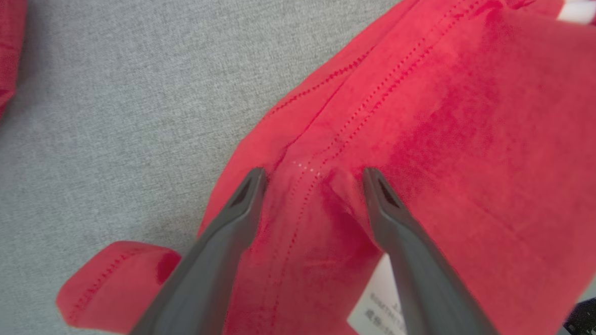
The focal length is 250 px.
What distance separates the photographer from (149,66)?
0.441 feet

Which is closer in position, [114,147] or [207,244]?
[207,244]

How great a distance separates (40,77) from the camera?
0.458ft

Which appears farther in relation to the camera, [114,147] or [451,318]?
[114,147]

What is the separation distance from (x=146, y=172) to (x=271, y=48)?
9.9cm

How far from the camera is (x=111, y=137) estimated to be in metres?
0.141

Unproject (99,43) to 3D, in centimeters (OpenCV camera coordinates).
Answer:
(-11.2, -7.0, 13.5)

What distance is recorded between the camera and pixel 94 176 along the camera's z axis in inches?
5.68

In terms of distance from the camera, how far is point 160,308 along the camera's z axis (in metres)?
0.057

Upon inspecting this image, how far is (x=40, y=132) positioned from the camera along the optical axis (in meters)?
0.143

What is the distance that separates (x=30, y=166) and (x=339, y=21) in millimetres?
202

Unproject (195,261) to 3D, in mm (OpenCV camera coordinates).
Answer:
(-27, 25, 66)

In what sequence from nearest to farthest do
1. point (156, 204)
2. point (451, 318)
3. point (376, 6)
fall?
point (451, 318) < point (376, 6) < point (156, 204)

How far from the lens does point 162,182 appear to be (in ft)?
0.466

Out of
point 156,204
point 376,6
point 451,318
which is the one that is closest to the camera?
point 451,318

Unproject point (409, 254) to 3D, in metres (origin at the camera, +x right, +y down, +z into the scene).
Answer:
(0.031, 0.024, 0.069)

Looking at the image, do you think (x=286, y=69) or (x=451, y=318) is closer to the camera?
(x=451, y=318)

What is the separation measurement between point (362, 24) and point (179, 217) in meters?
0.147

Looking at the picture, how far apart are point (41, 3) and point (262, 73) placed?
0.463 ft

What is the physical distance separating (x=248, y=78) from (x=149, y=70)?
0.183 ft

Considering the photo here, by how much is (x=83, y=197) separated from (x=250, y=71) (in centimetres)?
12.5

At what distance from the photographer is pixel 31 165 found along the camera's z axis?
0.147 meters

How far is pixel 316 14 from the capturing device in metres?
0.126
